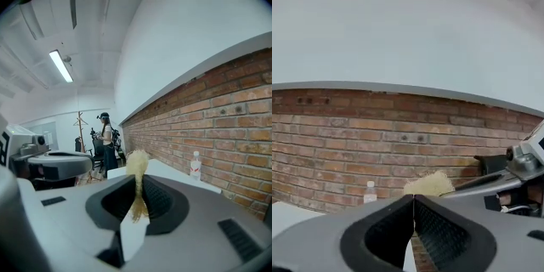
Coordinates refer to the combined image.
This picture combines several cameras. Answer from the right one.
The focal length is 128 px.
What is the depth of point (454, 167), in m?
0.680
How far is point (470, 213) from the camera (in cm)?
7.0
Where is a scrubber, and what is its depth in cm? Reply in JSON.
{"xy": [429, 183], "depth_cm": 16.6}
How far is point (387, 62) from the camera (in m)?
0.543
